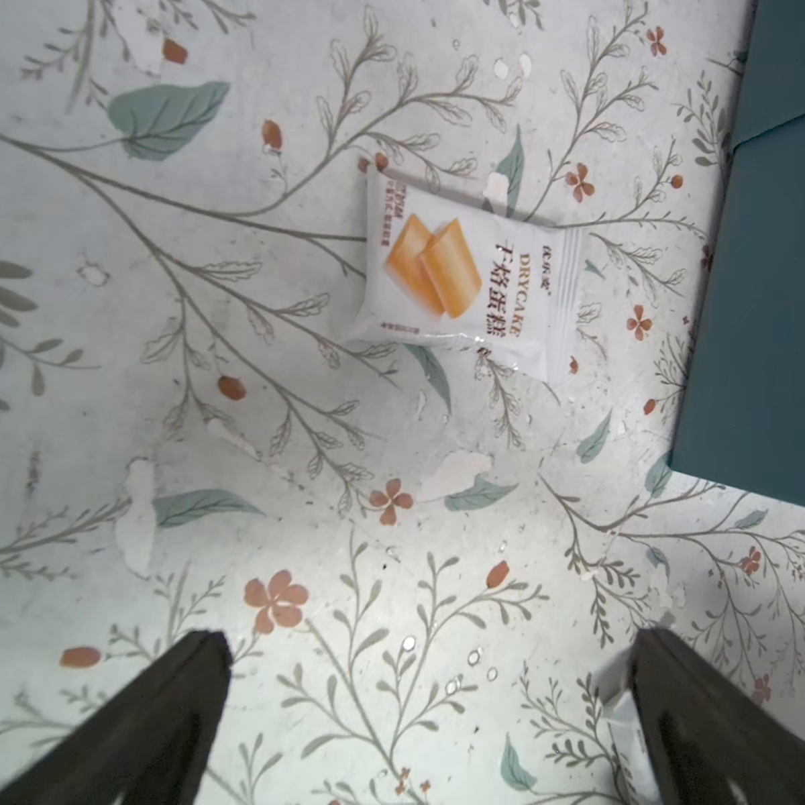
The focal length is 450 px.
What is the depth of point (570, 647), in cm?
18.7
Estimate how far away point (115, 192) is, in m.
0.119
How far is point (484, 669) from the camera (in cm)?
17.1
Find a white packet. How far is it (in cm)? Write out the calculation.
Position in the image: (469, 275)
Opposite edges: (451, 346), (481, 210)
Size in pixels = √((481 - 451)² + (346 - 210)²) = 139 px
Physical size ≈ 4.3 cm
Depth = focal length × physical size / size in pixels = 450 × 4.3 / 139 = 13.9 cm
